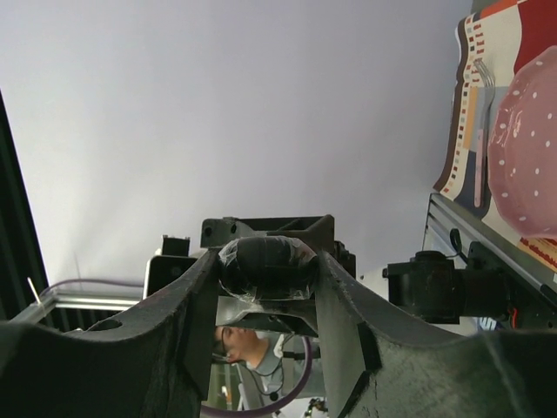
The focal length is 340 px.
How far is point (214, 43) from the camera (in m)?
0.642
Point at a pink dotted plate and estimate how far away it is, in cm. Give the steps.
Pixel: (523, 139)
Endpoints: (522, 69), (522, 234)
Size in pixels = 234 - 69 = 165 px
Physical size ~ 18.8 cm
Depth = focal length * physical size / size in pixels = 340 * 18.8 / 165 = 38.7 cm
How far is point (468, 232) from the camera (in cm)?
54.3
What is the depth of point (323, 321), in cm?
12.8
